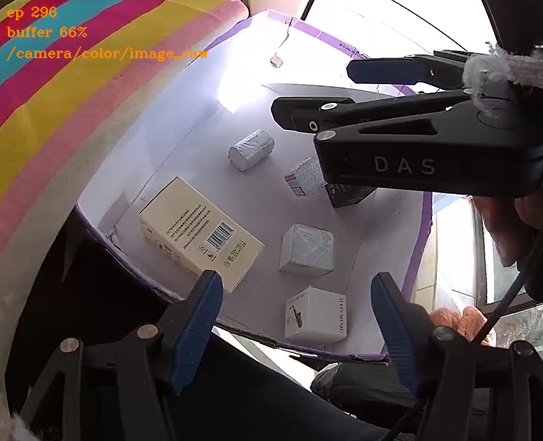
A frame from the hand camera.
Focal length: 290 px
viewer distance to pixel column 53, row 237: 121 millimeters
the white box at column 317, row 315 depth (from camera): 234 millimeters
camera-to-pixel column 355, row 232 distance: 327 millimeters
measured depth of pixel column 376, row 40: 382 millimeters
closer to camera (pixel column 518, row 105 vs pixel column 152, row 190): Pixel column 518, row 105
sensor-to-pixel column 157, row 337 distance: 73 millimeters
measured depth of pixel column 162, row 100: 217 millimeters
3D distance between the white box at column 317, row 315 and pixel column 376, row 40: 417 millimeters
